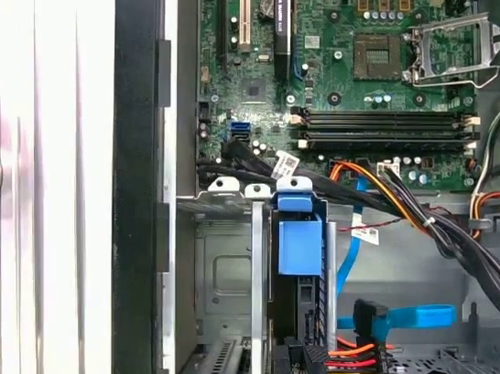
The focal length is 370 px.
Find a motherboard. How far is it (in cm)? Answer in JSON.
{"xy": [305, 78], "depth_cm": 32.3}
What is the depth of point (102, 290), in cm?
34.0
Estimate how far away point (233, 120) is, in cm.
32.2
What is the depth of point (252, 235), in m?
0.183
